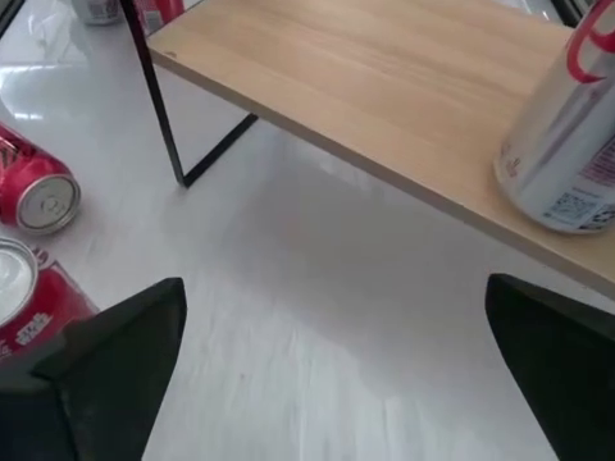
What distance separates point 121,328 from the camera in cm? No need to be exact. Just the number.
7
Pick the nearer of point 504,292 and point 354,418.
point 504,292
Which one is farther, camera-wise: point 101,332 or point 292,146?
point 292,146
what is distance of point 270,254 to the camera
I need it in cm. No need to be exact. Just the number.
35
